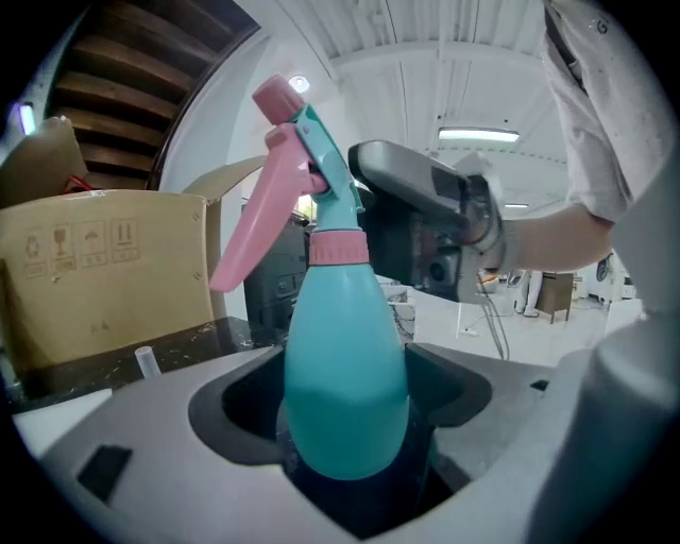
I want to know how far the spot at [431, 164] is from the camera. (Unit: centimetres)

8.4 cm.

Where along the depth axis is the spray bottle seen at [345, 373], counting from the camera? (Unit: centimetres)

7.8 cm.

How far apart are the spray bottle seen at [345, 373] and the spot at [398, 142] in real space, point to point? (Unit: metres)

3.173 m.

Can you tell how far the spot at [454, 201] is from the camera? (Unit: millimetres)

96 mm.

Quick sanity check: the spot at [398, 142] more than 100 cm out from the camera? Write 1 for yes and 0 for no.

1

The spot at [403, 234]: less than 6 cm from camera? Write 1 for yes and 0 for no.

0

